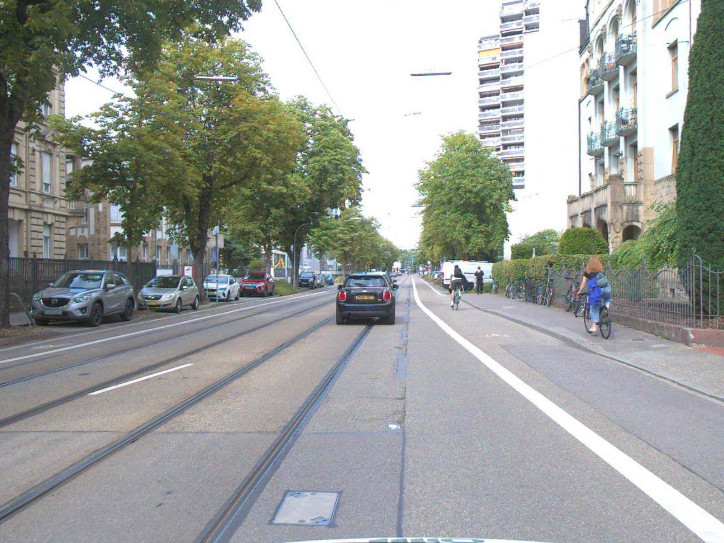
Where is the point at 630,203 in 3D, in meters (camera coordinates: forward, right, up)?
(33.95, 12.62, 3.06)

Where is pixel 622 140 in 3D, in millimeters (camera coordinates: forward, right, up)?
(37073, 13403, 6406)

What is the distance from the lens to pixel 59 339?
18488mm

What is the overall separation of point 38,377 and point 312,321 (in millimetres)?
12017

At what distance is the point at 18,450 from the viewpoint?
6362 millimetres

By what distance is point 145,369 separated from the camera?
11.7 meters

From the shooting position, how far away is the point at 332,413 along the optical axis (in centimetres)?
789

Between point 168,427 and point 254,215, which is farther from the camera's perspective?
point 254,215

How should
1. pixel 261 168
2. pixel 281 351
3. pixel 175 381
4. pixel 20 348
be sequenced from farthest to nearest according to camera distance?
1. pixel 261 168
2. pixel 20 348
3. pixel 281 351
4. pixel 175 381

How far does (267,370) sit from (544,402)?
4.48 meters

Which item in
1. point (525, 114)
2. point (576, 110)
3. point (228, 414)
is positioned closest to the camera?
point (228, 414)

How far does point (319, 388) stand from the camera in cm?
946

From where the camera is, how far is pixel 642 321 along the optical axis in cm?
1692

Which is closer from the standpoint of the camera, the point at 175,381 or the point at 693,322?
the point at 175,381

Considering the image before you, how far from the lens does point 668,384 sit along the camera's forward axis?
32.5 ft

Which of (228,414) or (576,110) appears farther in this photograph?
(576,110)

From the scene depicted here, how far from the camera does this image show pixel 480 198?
61.8 m

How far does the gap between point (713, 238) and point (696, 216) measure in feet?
1.76

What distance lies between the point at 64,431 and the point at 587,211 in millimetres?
34912

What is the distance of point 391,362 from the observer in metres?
12.1

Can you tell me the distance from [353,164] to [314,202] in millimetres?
8813

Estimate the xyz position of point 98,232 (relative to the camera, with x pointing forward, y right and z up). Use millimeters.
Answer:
(54475, -19381, 2704)

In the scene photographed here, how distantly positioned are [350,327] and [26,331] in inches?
324
